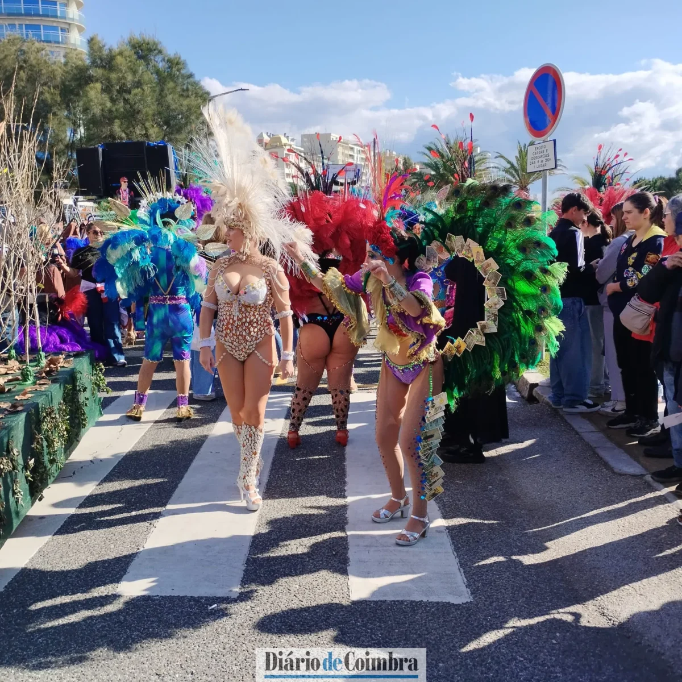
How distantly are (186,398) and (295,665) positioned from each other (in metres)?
4.10

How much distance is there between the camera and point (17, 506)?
3834 mm

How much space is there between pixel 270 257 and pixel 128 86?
32544 mm

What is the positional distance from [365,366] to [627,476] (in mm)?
4830

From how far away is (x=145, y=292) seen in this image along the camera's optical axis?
20.5 ft

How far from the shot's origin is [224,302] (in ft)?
14.5

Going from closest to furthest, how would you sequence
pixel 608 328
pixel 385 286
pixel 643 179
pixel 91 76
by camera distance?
pixel 385 286
pixel 608 328
pixel 643 179
pixel 91 76

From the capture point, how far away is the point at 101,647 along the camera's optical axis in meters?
2.91

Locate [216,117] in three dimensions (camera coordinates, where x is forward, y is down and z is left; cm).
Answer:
(436, -149, 83)

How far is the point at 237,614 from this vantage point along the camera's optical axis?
3168 mm

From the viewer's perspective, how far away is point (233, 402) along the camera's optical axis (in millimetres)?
4516

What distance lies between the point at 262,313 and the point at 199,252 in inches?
87.7

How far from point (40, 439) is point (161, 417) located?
8.02 ft

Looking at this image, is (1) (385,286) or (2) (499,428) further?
(2) (499,428)

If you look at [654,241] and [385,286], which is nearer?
[385,286]

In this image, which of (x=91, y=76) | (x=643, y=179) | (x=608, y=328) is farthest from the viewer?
(x=91, y=76)

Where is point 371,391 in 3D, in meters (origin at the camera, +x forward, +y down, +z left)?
(7.78, 0.60, -0.36)

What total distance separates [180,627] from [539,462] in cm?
325

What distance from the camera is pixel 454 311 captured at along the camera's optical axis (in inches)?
166

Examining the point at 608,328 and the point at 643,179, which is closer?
the point at 608,328

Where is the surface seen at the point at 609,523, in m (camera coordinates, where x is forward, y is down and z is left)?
(4.14, 1.16, -1.71)

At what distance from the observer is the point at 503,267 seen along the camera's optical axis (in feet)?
13.8

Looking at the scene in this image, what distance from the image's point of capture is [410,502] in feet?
14.4
